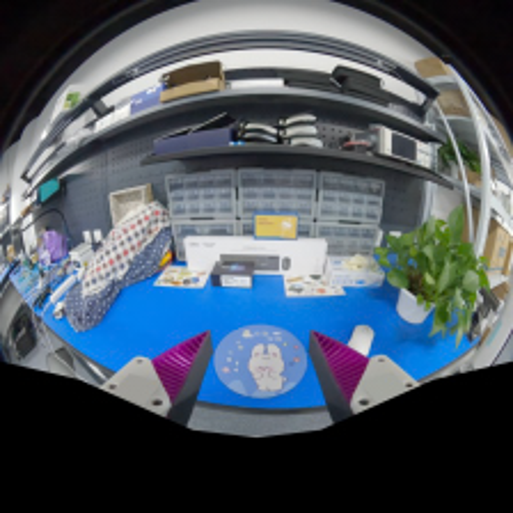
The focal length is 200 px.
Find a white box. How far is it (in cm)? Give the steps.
Position in the image: (202, 253)
Edge pixels: (186, 253), (323, 257)
Size in the image = sqrt((323 - 186)^2 + (257 - 253)^2) = 137 px
Actual size: about 52.1 cm
Depth = focal length * actual size / size in the image = 200 * 52.1 / 137 = 76.1 cm
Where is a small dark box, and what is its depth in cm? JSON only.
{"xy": [223, 273], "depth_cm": 66.8}
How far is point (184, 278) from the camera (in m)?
0.734
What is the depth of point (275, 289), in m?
0.667
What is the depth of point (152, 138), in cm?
75.2
